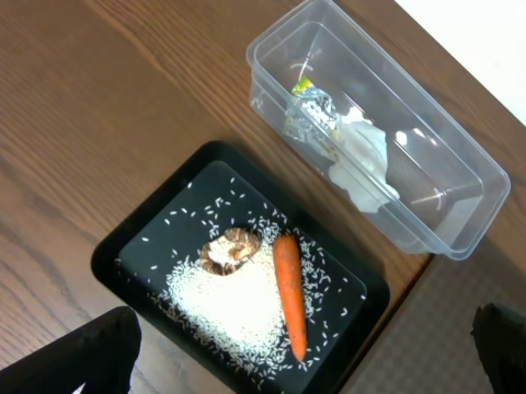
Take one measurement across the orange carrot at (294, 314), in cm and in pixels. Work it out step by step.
Physical size ≈ 13.7 cm
Edge pixels: (283, 235), (301, 361)
Size in the image = √((301 − 283)² + (361 − 235)²) = 127 px
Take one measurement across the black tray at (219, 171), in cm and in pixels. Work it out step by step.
Physical size ≈ 28.7 cm
Edge pixels: (148, 198), (348, 363)
Size in the image = √((348 − 148)² + (363 − 198)²) = 259 px
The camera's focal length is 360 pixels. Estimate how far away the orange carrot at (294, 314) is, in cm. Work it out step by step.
Distance = focal length × physical size ÷ size in the image = 360 × 13.7 ÷ 127 = 38.8 cm
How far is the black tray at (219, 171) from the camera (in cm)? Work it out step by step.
Distance = focal length × physical size ÷ size in the image = 360 × 28.7 ÷ 259 = 39.9 cm
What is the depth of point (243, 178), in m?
0.423
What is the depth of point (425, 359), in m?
0.436
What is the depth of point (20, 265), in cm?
34.5
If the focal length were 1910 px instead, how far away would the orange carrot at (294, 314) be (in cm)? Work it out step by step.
Distance = focal length × physical size ÷ size in the image = 1910 × 13.7 ÷ 127 = 206.0 cm
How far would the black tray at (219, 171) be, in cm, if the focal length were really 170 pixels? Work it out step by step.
Distance = focal length × physical size ÷ size in the image = 170 × 28.7 ÷ 259 = 18.8 cm
